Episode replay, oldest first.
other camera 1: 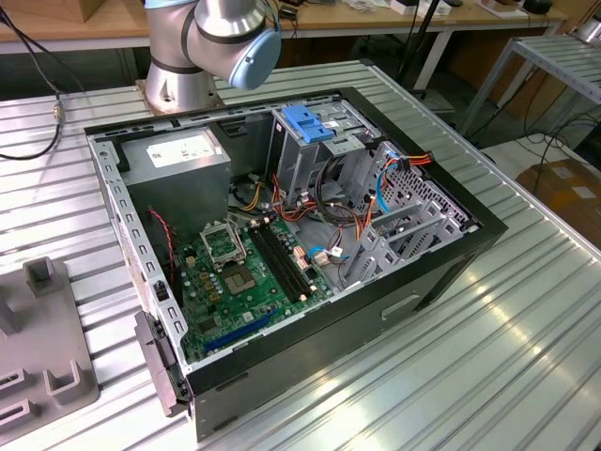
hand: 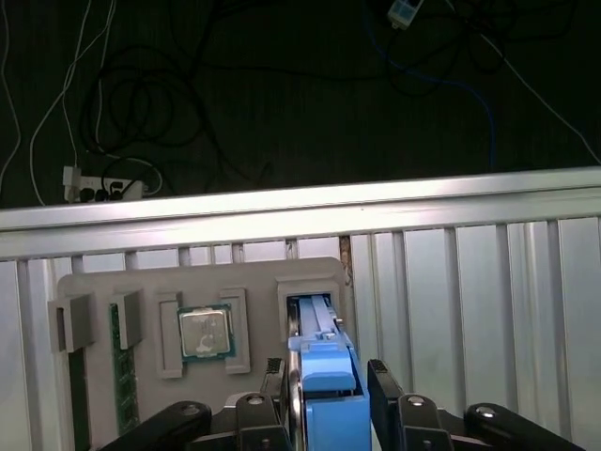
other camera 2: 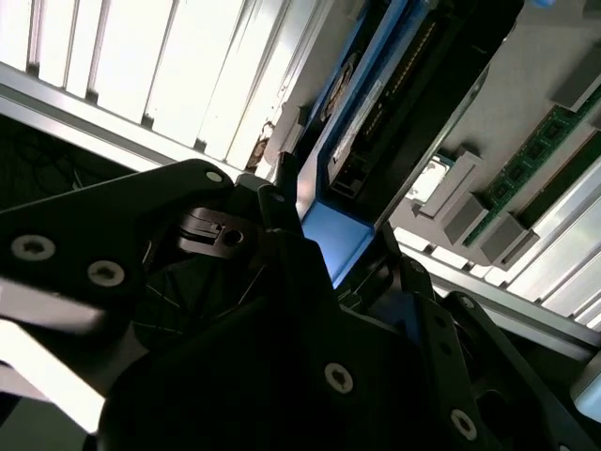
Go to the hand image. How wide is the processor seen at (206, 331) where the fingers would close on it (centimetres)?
around 3.6 centimetres

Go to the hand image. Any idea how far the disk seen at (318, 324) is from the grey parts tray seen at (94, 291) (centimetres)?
around 17.9 centimetres

